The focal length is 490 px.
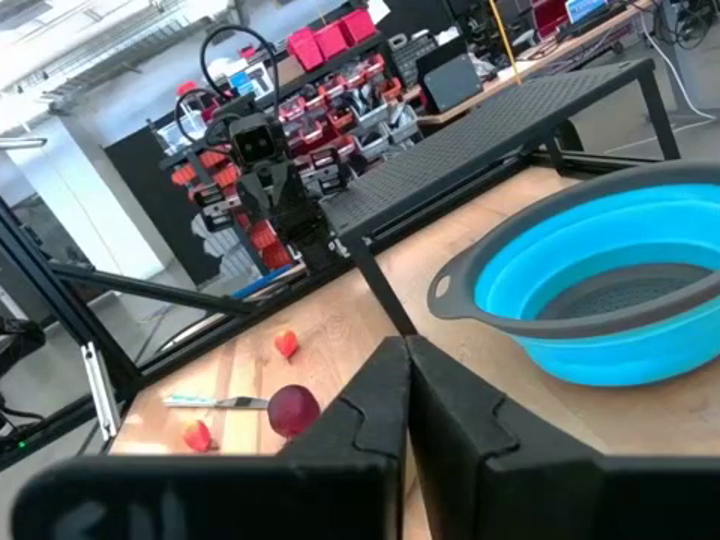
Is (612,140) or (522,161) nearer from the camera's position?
(522,161)

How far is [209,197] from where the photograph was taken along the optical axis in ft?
1.924

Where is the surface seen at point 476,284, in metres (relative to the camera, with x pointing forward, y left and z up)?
(0.359, -0.086, -0.011)

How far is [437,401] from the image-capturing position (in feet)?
0.246

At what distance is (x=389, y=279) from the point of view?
0.655 meters

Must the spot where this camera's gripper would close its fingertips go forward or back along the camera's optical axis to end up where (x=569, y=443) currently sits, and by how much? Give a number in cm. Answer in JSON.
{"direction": "back", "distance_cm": 4.8}

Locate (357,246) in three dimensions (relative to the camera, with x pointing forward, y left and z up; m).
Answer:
(0.430, 0.002, 0.020)

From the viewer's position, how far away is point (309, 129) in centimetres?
225.6

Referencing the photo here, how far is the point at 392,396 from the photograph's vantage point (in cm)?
7.5

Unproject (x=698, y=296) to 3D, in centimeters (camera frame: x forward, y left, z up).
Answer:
(23.7, -16.5, -1.3)

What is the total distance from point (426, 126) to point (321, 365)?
74.04 inches

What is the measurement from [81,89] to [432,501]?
4.882m

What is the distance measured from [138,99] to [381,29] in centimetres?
282.0

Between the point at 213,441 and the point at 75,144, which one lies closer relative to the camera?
the point at 213,441

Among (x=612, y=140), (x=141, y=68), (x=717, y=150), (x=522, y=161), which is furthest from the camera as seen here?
(x=141, y=68)

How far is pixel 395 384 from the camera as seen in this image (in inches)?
3.12

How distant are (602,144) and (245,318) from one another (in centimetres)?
254.3

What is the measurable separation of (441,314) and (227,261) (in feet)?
8.258

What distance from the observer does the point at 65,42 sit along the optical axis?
146.37 inches

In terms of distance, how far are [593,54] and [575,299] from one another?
103.72 inches

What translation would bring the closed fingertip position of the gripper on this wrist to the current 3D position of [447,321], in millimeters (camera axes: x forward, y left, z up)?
(378, -79, -33)

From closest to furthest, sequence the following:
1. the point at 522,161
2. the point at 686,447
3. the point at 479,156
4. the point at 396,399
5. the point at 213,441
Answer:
the point at 396,399 → the point at 686,447 → the point at 479,156 → the point at 213,441 → the point at 522,161

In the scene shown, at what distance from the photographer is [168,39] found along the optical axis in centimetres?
405.7

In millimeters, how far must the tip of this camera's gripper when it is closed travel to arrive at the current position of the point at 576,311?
319

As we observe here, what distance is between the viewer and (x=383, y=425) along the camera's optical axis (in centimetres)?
6.5

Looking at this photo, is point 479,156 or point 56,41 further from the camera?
point 56,41

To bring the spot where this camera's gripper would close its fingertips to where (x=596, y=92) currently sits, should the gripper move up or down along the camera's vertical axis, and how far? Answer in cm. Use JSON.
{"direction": "up", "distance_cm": 17.7}
